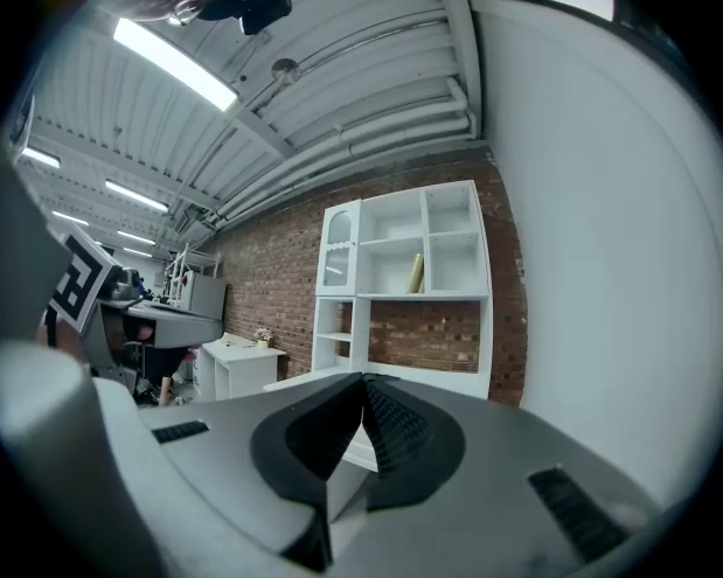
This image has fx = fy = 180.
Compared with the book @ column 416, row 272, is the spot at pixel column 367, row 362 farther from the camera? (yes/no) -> Yes.
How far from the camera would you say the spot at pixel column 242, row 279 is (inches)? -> 86.8in.
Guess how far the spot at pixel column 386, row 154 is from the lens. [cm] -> 130.6cm.
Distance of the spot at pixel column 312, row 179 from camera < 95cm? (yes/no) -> No.
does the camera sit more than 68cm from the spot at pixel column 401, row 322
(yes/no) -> Yes.
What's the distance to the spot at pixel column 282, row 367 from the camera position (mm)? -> 1612mm.
